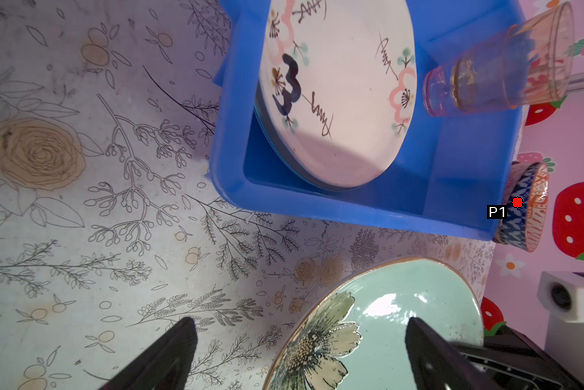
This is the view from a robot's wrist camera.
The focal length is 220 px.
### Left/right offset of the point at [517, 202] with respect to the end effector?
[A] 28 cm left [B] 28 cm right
B

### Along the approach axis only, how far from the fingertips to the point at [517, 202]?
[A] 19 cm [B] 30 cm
A

